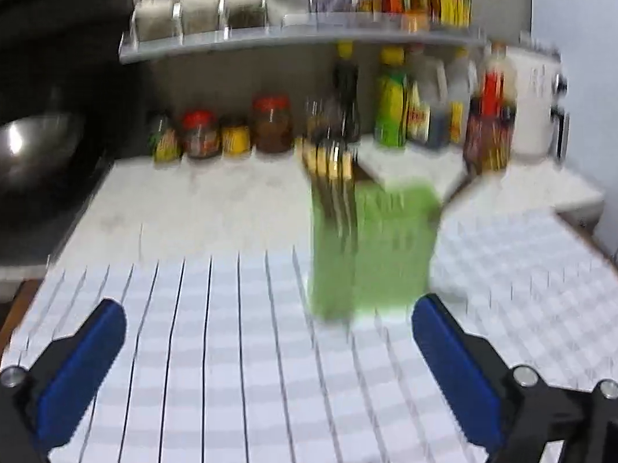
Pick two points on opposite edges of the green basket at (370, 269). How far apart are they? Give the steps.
Physical span ~ 14.9 cm
Edges: (373, 311), (377, 185)
Span in the image = sqrt((377 - 373)**2 + (311 - 185)**2) = 126 px
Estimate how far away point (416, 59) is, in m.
0.743
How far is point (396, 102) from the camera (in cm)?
76.1
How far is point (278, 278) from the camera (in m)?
0.466
